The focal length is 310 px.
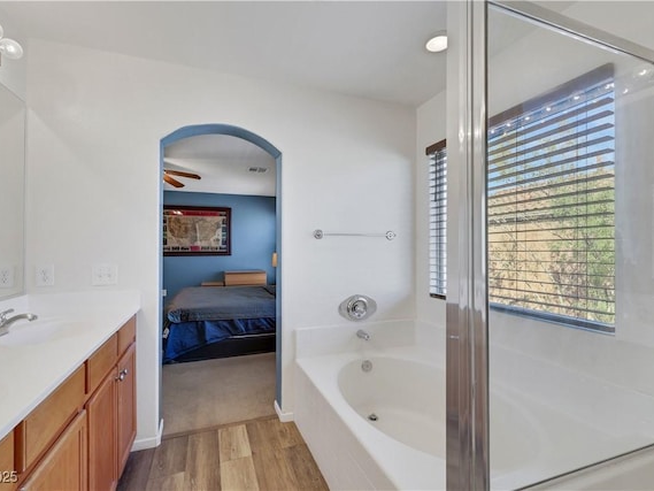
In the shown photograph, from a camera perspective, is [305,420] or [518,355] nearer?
[518,355]

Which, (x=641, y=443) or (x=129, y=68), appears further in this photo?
(x=129, y=68)

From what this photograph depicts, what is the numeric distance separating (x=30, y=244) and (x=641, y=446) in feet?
9.54

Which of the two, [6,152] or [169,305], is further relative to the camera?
[169,305]

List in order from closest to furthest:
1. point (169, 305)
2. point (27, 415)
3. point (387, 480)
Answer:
point (27, 415)
point (387, 480)
point (169, 305)

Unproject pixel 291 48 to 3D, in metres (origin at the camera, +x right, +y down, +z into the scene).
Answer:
(-0.21, -1.15, 1.81)

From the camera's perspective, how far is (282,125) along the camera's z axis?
2201 millimetres

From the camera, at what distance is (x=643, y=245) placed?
47.0 inches

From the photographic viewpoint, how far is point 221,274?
5943mm

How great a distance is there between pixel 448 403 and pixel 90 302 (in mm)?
1916

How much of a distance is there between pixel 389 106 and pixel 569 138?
1.49 metres

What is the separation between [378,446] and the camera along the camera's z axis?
1.24 m

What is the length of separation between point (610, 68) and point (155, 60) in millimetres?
2333

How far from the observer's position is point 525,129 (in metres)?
1.21

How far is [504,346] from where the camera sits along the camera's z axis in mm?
1025

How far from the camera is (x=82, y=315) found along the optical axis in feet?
5.44

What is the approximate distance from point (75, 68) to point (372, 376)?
2.68m

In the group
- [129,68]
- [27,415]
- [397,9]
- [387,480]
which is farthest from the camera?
[129,68]

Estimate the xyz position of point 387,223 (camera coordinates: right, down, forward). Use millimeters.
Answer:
(486, -174, 2499)

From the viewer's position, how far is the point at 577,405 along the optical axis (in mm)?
1274

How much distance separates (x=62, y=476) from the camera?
37.0 inches

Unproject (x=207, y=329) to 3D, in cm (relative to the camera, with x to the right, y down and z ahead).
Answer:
(-127, 89, 327)

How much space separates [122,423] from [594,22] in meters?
2.85
